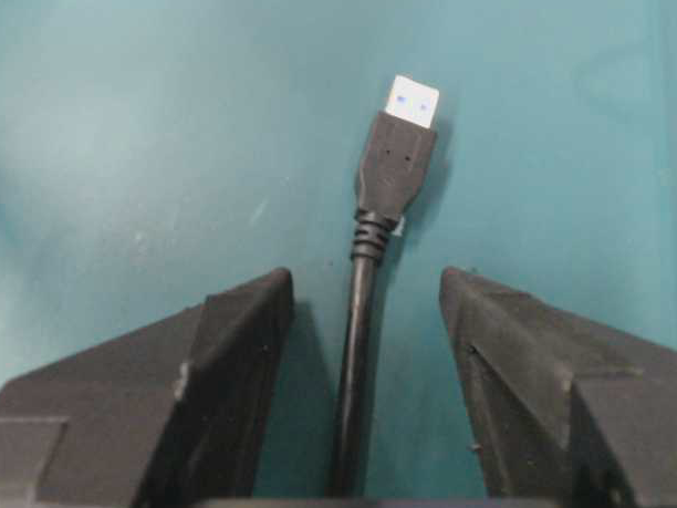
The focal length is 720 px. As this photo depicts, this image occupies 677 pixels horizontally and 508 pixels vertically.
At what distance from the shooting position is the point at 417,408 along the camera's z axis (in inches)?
5.85

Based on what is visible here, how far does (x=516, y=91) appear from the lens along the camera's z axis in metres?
0.186

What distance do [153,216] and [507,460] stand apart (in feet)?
0.310

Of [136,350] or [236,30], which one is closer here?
[136,350]

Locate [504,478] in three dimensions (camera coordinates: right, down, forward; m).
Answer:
(0.027, 0.036, 0.116)

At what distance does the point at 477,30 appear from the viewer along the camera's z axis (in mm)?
194

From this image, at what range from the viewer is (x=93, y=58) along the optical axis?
183mm

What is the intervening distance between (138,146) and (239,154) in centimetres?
2.4

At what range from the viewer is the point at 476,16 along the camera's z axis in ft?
0.643

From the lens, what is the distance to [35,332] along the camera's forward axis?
0.152 meters

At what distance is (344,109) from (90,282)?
7.3 cm

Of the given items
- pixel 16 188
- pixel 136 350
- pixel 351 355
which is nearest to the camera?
pixel 136 350

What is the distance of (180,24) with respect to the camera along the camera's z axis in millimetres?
188

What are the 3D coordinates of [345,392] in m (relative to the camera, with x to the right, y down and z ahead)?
(0.001, 0.027, 0.141)

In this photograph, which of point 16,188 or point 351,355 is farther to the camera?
point 16,188

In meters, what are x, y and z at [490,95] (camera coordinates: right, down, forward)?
(0.039, -0.041, 0.185)

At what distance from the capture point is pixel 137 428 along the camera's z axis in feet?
0.231

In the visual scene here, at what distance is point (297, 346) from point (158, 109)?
0.069 metres

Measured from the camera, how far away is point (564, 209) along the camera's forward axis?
0.560ft

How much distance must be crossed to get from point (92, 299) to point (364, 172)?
6.7 cm

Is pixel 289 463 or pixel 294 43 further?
pixel 294 43

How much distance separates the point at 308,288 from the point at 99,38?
88 millimetres

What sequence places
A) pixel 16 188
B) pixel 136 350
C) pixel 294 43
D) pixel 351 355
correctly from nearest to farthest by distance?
pixel 136 350
pixel 351 355
pixel 16 188
pixel 294 43
